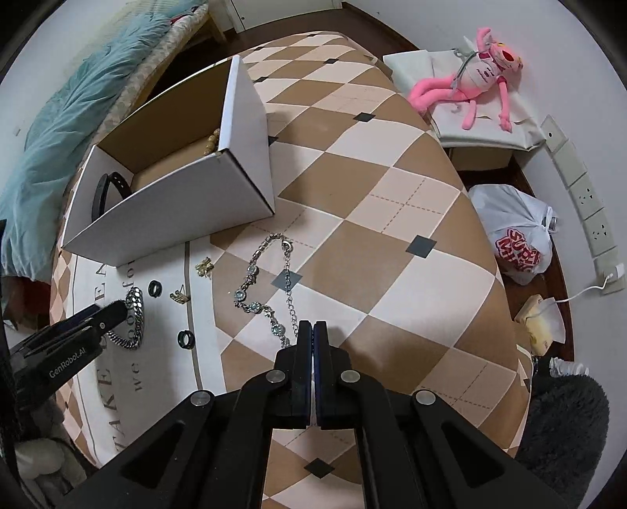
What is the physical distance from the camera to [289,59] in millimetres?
218

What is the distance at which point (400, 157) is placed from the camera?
0.149m

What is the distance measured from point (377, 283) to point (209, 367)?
0.120 meters

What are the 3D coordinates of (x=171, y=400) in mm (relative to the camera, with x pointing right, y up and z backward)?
(-106, -101, -139)

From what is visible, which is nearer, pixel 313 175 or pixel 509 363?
pixel 509 363

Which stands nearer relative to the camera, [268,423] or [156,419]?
[268,423]

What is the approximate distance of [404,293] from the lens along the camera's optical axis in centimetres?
12.6

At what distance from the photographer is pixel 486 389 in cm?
9.3

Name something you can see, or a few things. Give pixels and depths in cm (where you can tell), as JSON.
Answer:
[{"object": "fine stone-set bracelet", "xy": [240, 295]}, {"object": "checked tablecloth", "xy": [392, 243], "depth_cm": 13.6}]

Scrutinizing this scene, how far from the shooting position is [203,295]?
154 mm

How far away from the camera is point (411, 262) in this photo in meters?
0.129

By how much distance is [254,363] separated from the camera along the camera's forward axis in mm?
136

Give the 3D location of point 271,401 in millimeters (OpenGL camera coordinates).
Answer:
(-13, -44, -70)

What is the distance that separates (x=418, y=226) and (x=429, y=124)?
0.468 meters

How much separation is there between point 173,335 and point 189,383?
0.121 feet

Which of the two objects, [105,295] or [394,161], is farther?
[105,295]

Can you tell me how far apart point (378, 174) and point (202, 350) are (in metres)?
0.168

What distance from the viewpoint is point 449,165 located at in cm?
14.1
